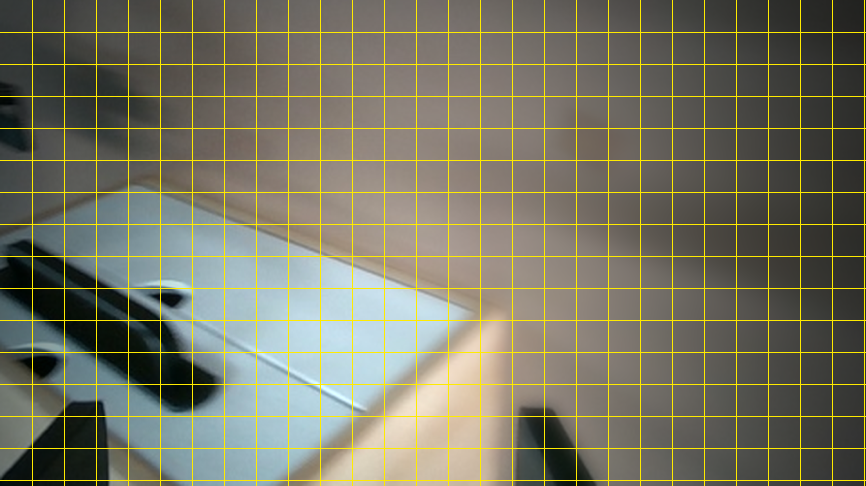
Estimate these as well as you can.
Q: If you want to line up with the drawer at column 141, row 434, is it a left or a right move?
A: Left
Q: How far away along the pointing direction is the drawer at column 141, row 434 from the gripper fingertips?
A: 5.6 in
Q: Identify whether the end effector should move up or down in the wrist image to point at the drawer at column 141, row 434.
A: Down
